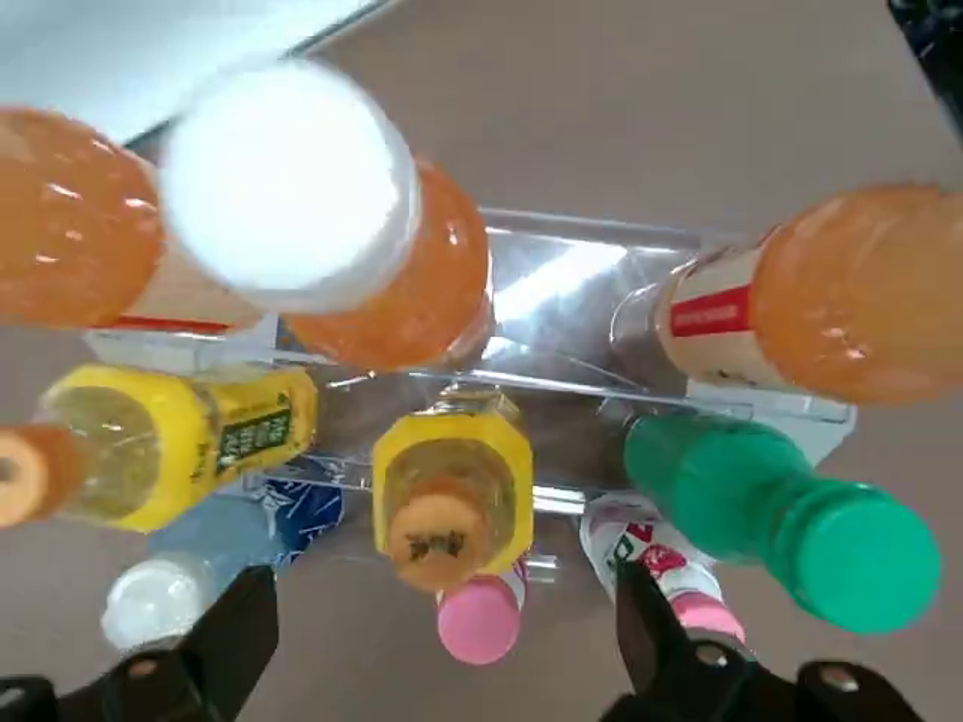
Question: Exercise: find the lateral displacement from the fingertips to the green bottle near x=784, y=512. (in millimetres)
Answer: right 107

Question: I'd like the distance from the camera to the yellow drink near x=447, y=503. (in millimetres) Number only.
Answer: 166

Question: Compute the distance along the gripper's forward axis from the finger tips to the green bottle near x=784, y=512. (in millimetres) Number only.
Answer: 36

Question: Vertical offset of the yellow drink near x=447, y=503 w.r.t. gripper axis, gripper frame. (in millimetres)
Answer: up 14

